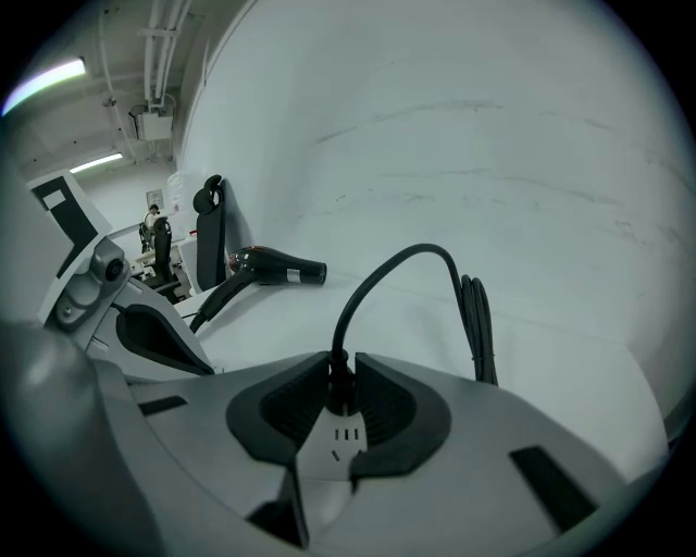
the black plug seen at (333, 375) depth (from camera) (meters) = 0.10
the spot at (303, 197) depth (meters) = 0.38
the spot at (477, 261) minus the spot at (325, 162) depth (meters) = -0.09
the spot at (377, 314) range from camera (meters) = 0.25
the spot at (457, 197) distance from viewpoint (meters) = 0.20
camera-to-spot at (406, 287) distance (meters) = 0.30
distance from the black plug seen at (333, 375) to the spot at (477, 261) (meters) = 0.25
